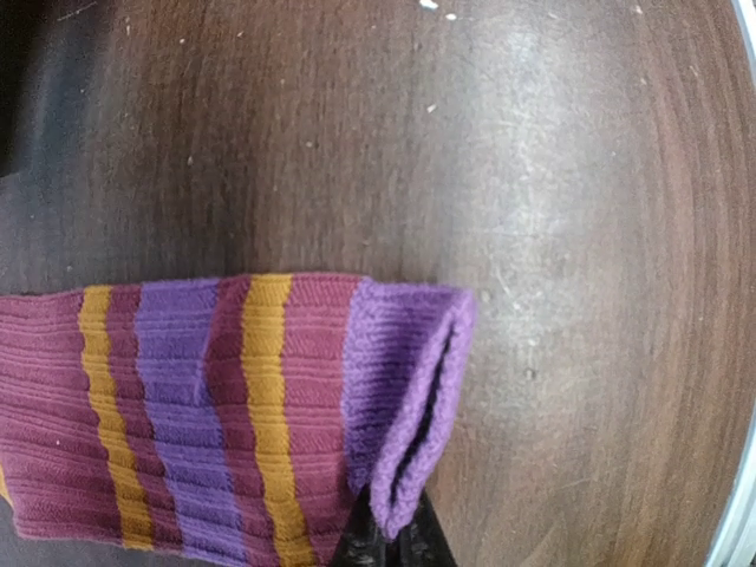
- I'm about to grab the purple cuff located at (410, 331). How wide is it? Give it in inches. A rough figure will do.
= 1
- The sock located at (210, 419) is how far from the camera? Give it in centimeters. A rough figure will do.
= 9
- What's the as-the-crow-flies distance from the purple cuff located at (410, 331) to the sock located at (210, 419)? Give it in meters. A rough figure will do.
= 0.05
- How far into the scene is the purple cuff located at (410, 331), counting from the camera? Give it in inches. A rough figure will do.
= 3
